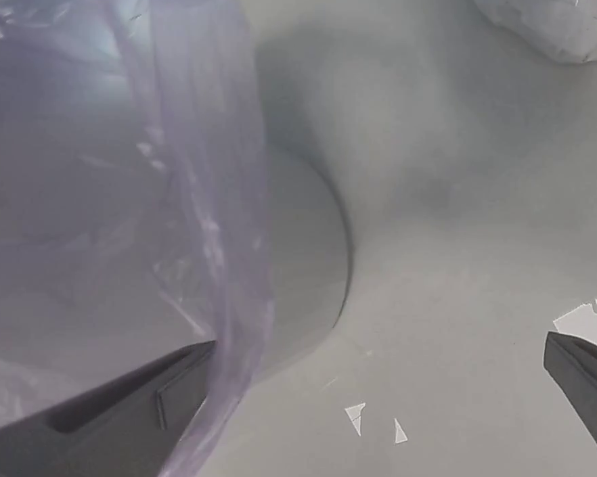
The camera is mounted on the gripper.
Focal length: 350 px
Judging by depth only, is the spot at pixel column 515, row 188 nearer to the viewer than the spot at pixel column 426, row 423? Yes
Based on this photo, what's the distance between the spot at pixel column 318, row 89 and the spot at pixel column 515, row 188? Approximately 176mm
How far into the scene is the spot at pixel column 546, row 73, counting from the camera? Approximately 159mm
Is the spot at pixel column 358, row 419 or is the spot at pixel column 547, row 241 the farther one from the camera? The spot at pixel column 358, row 419
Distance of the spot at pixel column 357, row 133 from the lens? Approximately 249mm
